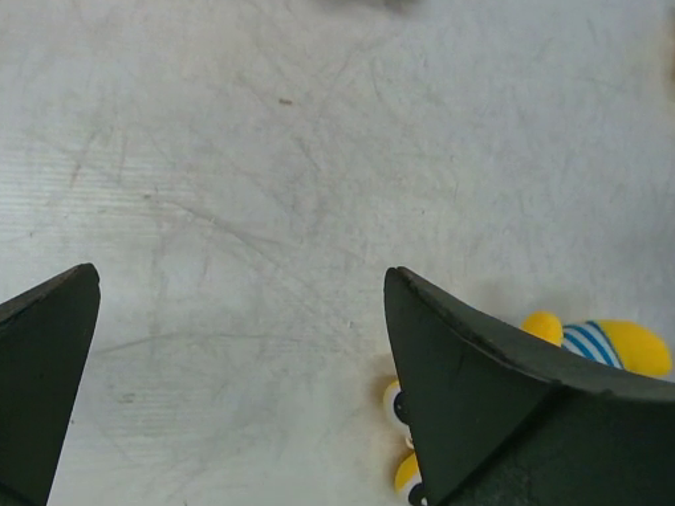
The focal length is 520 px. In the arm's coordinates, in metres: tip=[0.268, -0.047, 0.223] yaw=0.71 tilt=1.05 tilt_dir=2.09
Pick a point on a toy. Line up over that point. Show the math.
Toy: at (627, 346)
Going straight down, the gripper lands at: (159, 281)
Offset right in the picture ~ 0.314 m
Offset up in the picture ~ -0.041 m
Picture right, in the arm's axes = (cos(yaw), sin(yaw)) = (cos(0.71), sin(0.71)) = (0.758, 0.652)
Picture up, in the arm's axes = (-sin(yaw), cos(yaw)) = (-0.652, 0.758)
Move = offset right * picture right + offset up * picture up = 0.314 * (0.758, 0.652) + (-0.041) * (-0.652, 0.758) = (0.265, 0.174) m
Target = tip + move = (0.268, -0.047) + (0.265, 0.174) = (0.533, 0.127) m
Length of the move = sqrt(0.265**2 + 0.174**2) = 0.317 m
Already lined up (within 0.02 m)? 0.317 >= 0.02, so no
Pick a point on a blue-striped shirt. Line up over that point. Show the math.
Blue-striped shirt: at (586, 339)
Going straight down, the gripper lands at: (159, 281)
Offset right in the picture ~ 0.297 m
Offset up in the picture ~ -0.038 m
Picture right, in the arm's axes = (cos(yaw), sin(yaw)) = (cos(0.71), sin(0.71)) = (0.758, 0.652)
Picture up, in the arm's axes = (-sin(yaw), cos(yaw)) = (-0.652, 0.758)
Move = offset right * picture right + offset up * picture up = 0.297 * (0.758, 0.652) + (-0.038) * (-0.652, 0.758) = (0.250, 0.165) m
Target = tip + move = (0.268, -0.047) + (0.250, 0.165) = (0.518, 0.118) m
Length of the move = sqrt(0.250**2 + 0.165**2) = 0.300 m
Already lined up (within 0.02 m)? 0.300 >= 0.02, so no
